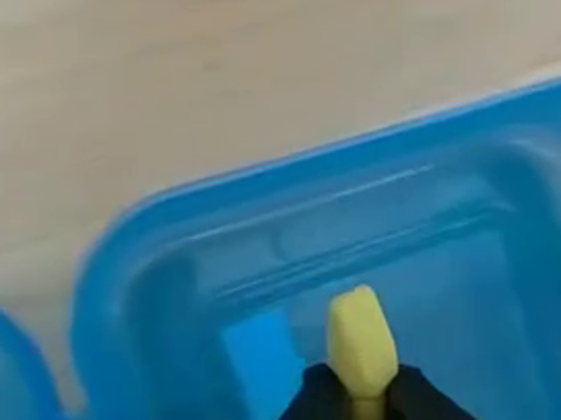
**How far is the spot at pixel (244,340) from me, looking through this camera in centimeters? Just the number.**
16.1

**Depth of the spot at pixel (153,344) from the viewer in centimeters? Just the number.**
15.6

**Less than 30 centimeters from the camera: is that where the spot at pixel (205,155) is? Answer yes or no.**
yes

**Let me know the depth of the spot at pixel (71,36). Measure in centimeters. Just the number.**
16.0

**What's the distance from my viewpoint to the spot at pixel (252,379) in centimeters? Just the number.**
16.0

